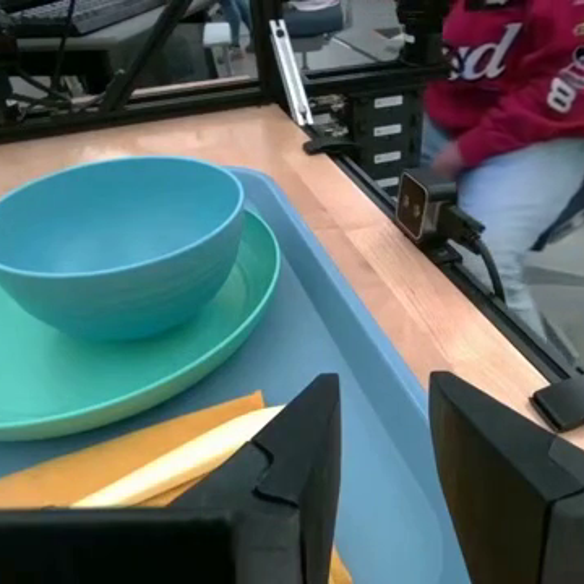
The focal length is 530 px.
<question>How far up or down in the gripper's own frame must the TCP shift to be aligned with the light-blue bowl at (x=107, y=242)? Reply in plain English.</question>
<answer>You'd move 1.3 in down.</answer>
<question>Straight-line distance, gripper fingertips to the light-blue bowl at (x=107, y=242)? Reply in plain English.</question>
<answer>About 12.2 in from the light-blue bowl at (x=107, y=242).</answer>
